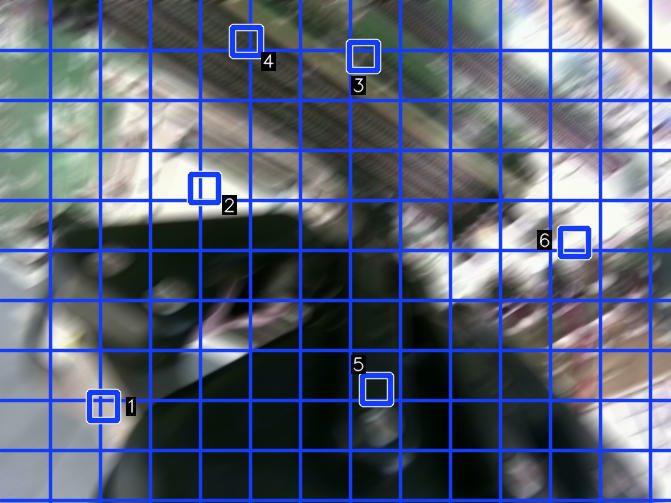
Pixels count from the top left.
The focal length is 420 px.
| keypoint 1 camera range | 0.067 m |
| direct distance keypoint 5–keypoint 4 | 0.102 m |
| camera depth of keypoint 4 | 0.119 m |
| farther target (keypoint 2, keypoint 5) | Keypoint 2 |
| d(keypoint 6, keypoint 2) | 0.138 m |
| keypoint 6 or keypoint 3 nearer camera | Keypoint 3 |
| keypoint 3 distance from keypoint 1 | 0.106 m |
